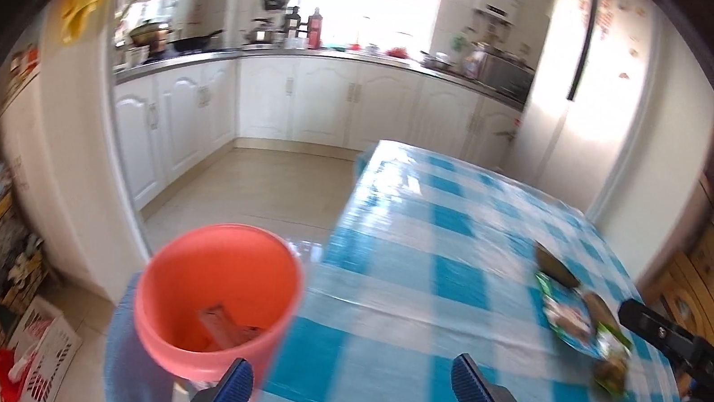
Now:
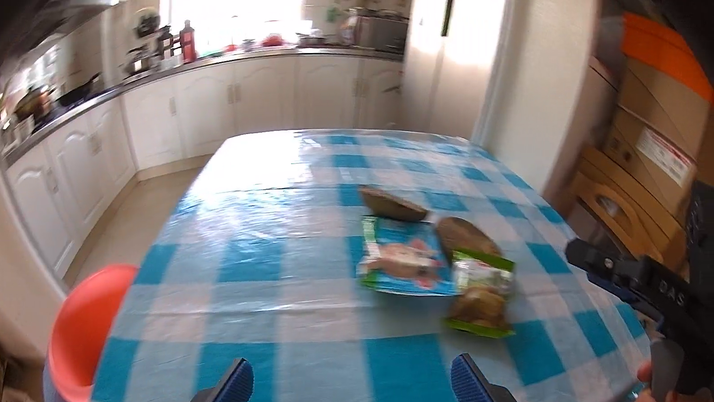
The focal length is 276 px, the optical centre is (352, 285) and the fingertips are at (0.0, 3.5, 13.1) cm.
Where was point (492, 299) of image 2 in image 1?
[622, 368]
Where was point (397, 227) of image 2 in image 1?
[562, 290]
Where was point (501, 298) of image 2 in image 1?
[625, 368]
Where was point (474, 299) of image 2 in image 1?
[613, 366]
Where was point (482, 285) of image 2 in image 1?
[617, 356]
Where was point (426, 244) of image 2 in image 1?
[581, 311]
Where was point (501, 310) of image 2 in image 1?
[623, 377]
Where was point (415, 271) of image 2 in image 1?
[579, 332]
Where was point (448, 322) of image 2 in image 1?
[596, 378]
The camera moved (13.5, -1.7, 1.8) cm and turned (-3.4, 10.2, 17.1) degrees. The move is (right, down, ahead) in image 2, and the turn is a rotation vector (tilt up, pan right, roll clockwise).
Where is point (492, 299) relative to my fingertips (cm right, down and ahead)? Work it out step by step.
Same point in image 1: (622, 368)
Lens distortion: too large to triangulate
Estimated depth: about 18.8 cm
Right of the camera: about 10.5 cm
Down from the camera: about 1.1 cm
Offset = (right, down, depth) - fingertips = (10.5, 1.1, 18.8) - (0.0, 3.5, 13.1) = (10.5, -2.4, 5.7) cm
Between the fingers? no
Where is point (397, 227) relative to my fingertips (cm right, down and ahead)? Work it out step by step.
Same point in image 1: (562, 290)
Lens distortion: too large to triangulate
Estimated depth: about 25.8 cm
Right of the camera = (x - centre x) * depth / focal length = (397 - 352) * 25.8 / 276 = 4.2 cm
Down from the camera = (y - centre y) * depth / focal length = (227 - 285) * 25.8 / 276 = -5.4 cm
Offset = (right, down, depth) - fingertips = (4.2, -5.4, 25.8) - (0.0, 3.5, 13.1) = (4.2, -8.9, 12.7) cm
Between the fingers? no
